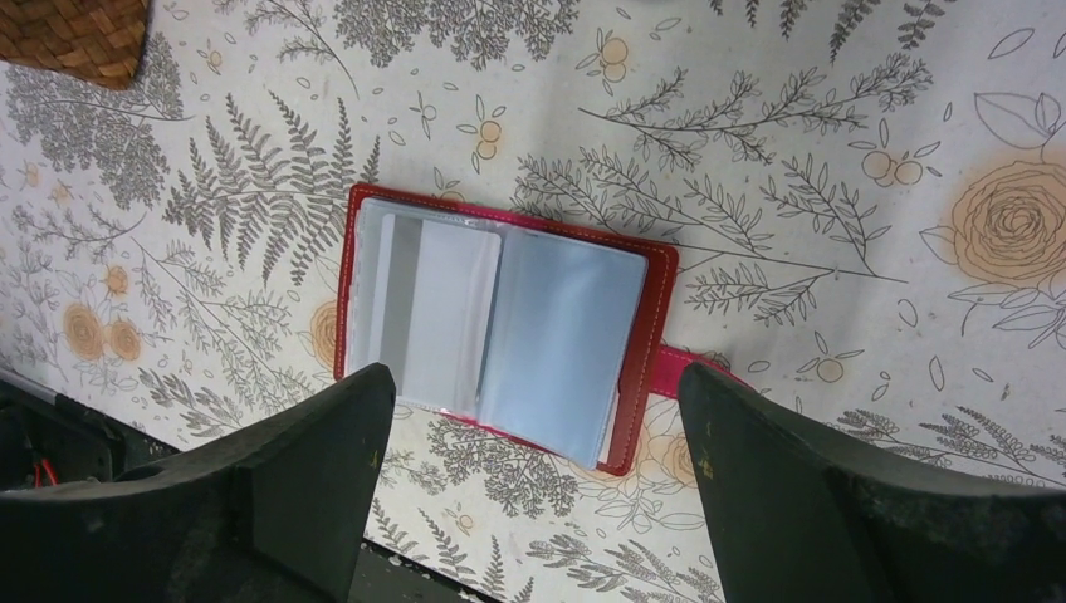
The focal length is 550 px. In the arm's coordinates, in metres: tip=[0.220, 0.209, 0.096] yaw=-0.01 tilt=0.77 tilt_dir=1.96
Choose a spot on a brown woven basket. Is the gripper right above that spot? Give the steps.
Brown woven basket: pixel (68, 37)
Spot straight below the gripper: (606, 320)
Gap right in the picture ≈ -0.264 m
Gap up in the picture ≈ 0.131 m
Picture right, in the arm's axes = (cos(yaw), sin(yaw)) = (cos(-0.01), sin(-0.01)) = (1.000, -0.010)
Picture up, in the arm's axes = (-sin(yaw), cos(yaw)) = (0.010, 1.000)
Move = gap right · picture right + gap up · picture up = -0.264 · (1.000, -0.010) + 0.131 · (0.010, 1.000) = (-0.263, 0.134) m
Goal = tip + move = (0.220, 0.209) + (-0.263, 0.134) = (-0.043, 0.343) m
Length of the move = √((-0.263)² + 0.134²) = 0.295 m
Lined up (within 0.02 m)? 0.295 ≥ 0.02, so no
